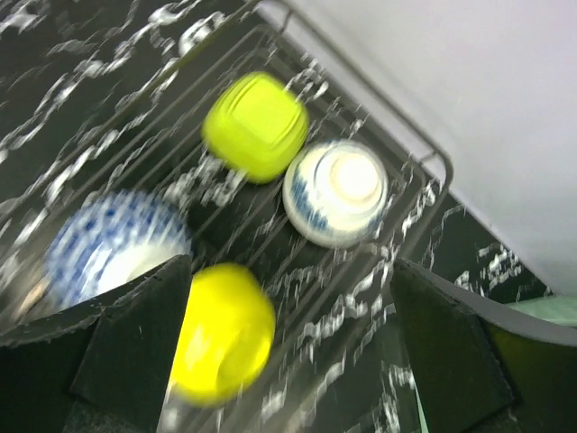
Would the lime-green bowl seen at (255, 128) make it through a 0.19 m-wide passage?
yes

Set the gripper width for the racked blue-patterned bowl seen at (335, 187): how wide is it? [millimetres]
108

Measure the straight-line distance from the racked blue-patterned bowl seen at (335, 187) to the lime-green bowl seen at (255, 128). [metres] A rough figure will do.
0.10

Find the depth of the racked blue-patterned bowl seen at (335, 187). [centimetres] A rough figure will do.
35

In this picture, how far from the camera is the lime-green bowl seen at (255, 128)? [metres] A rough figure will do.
0.34

